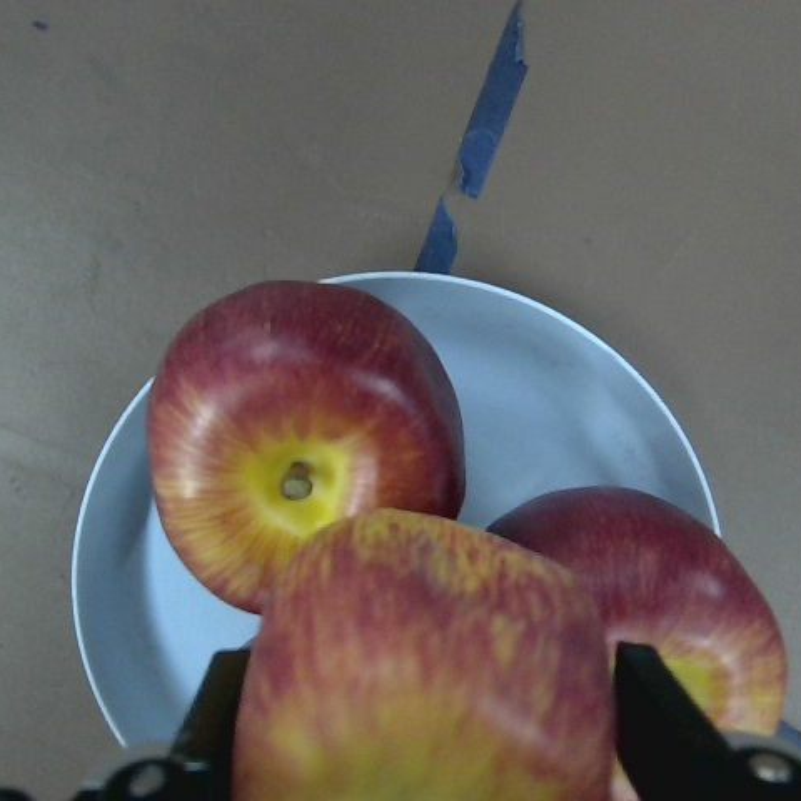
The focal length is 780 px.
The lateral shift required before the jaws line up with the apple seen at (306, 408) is 2.6 cm to the left.
